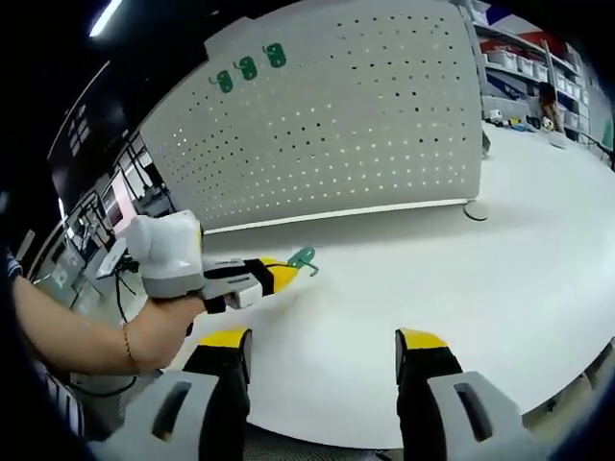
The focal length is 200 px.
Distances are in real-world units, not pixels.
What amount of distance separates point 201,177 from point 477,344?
56.3cm

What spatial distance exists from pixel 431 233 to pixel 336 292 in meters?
0.18

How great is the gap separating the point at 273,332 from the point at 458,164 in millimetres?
388

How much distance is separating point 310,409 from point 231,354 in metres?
0.15

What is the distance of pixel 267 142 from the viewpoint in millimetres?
319

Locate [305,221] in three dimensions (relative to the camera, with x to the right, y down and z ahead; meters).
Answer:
(-0.030, -0.031, 0.418)

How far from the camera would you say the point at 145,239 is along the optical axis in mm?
114

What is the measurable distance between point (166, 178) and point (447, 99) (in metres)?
0.63

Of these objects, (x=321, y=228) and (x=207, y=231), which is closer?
(x=321, y=228)

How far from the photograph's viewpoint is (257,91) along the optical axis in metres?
0.26

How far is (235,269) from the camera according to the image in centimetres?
22.5

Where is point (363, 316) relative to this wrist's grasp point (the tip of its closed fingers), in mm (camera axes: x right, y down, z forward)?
(41, 40, 98)

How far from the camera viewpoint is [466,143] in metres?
0.24

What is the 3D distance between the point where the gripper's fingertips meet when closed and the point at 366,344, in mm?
102

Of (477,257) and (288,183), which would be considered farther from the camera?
(288,183)

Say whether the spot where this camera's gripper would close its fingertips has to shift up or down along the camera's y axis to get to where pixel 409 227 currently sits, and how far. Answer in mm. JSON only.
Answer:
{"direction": "up", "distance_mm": 70}

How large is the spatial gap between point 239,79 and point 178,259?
0.30m

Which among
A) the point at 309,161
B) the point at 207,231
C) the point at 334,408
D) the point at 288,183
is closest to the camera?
the point at 334,408

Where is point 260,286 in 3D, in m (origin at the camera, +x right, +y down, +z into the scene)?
(-0.062, 0.053, 0.204)

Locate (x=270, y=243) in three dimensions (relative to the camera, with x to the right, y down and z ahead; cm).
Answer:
(-9.7, 1.4, 39.5)

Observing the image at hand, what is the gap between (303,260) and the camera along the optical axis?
271 millimetres

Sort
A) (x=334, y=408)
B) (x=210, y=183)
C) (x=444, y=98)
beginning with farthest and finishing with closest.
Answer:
(x=210, y=183)
(x=444, y=98)
(x=334, y=408)

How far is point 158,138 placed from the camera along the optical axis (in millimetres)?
332

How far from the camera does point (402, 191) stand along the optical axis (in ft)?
1.09

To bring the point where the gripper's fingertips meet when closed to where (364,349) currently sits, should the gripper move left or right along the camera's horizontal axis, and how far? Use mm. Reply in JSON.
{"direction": "right", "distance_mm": 37}

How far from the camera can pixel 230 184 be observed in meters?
0.40
